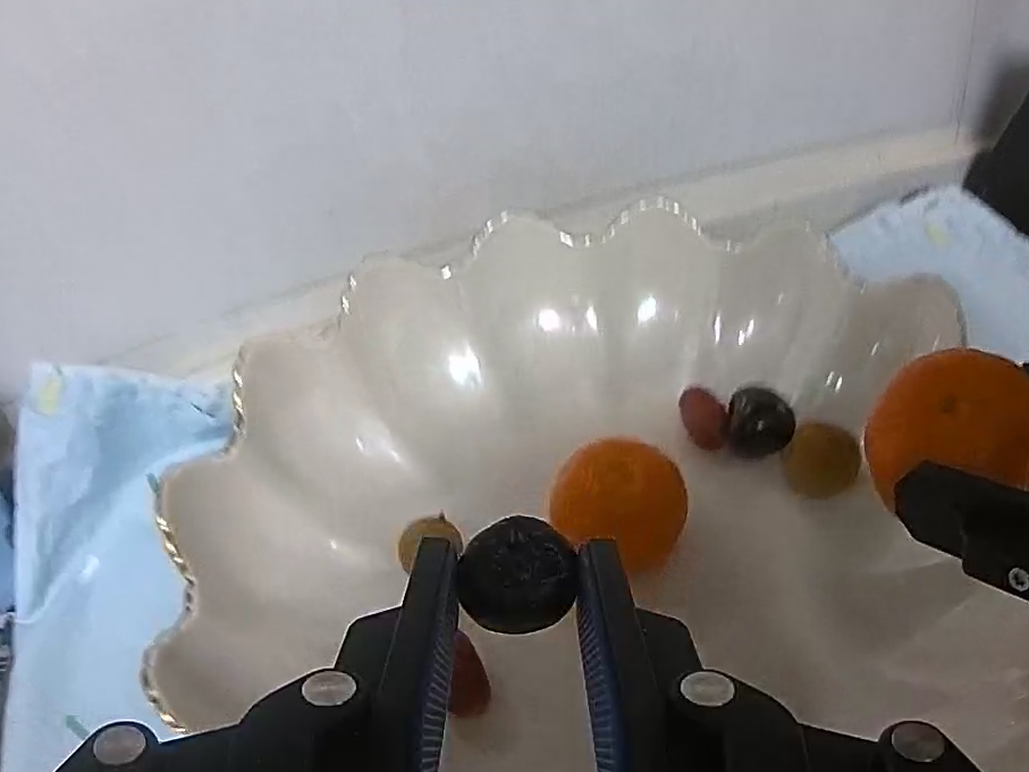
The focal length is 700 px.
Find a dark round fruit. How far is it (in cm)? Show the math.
Position in the image: (514, 573)
Endpoints: (517, 515), (517, 632)
Span in pixels = 632 - 515 = 117 px
Actual span ≈ 2.1 cm
Distance = focal length * actual span / span in pixels = 700 * 2.1 / 117 = 12.6 cm
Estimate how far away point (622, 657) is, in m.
0.087
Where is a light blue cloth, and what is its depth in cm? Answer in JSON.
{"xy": [99, 584], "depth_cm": 23.7}
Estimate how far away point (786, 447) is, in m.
0.245
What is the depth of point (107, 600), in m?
0.231
